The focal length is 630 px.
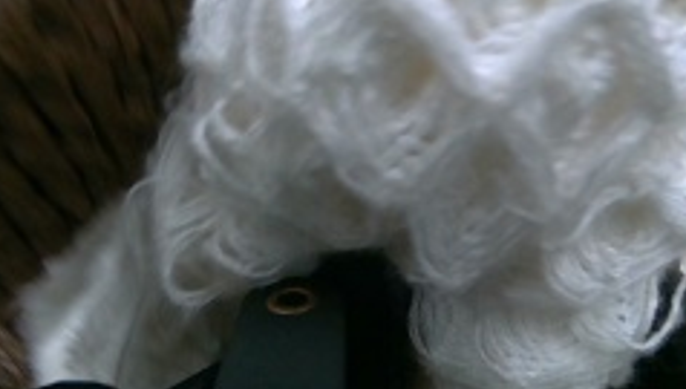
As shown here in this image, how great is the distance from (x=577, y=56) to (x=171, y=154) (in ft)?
0.162

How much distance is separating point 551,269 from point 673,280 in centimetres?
1.8

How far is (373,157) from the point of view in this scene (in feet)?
0.199

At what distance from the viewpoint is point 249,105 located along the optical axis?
0.067 m

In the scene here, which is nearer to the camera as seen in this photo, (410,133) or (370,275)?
(410,133)

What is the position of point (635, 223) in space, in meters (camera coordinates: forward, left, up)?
(0.061, -0.030, -0.003)

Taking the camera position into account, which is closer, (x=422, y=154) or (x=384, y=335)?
(x=422, y=154)

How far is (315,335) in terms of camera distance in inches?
2.77

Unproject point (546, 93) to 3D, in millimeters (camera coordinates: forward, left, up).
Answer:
(54, -18, 9)

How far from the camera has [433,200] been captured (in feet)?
0.201

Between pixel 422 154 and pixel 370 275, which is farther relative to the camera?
pixel 370 275

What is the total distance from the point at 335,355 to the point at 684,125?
0.042 meters

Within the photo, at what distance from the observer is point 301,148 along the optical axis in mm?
65

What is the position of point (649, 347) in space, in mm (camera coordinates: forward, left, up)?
(68, -35, -17)

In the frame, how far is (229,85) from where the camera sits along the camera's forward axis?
0.069 m

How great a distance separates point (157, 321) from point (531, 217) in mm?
57

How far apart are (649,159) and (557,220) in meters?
0.011

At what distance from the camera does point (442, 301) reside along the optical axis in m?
0.069

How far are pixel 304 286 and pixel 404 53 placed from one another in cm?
3.5

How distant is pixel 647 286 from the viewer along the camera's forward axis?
6.6 centimetres

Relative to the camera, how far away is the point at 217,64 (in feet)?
0.229
